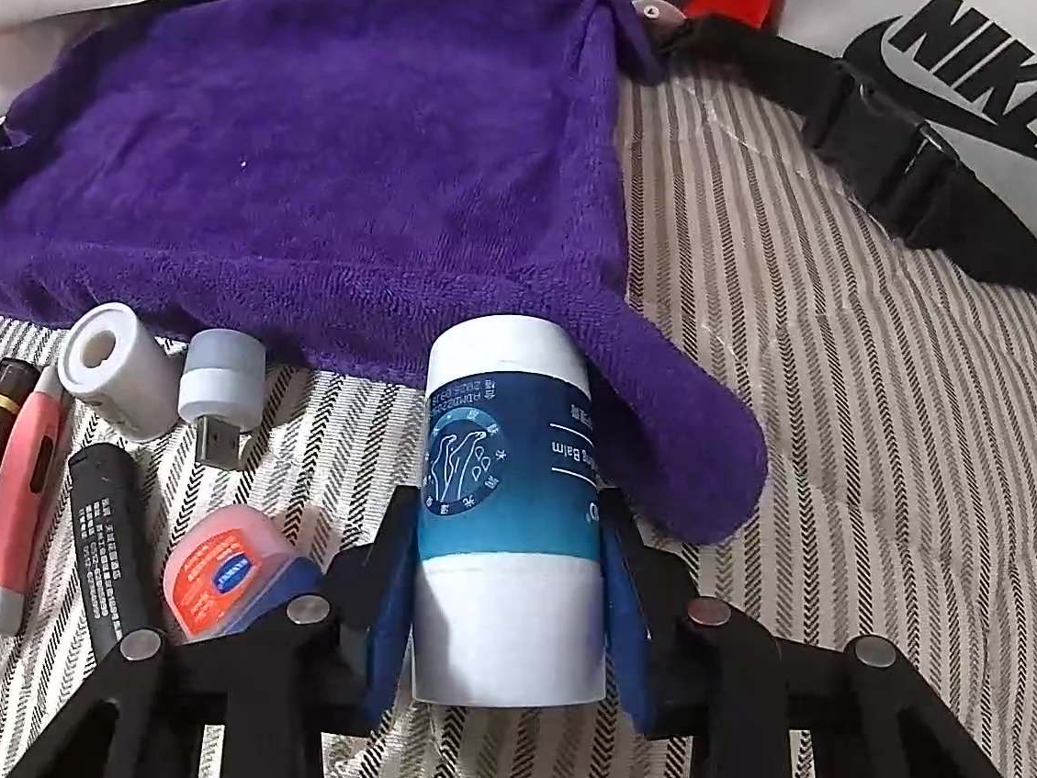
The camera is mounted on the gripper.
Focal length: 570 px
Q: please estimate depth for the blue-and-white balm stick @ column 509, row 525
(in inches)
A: Approximately 3.6 inches.
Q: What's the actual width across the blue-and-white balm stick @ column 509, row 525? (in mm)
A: Approximately 33 millimeters.
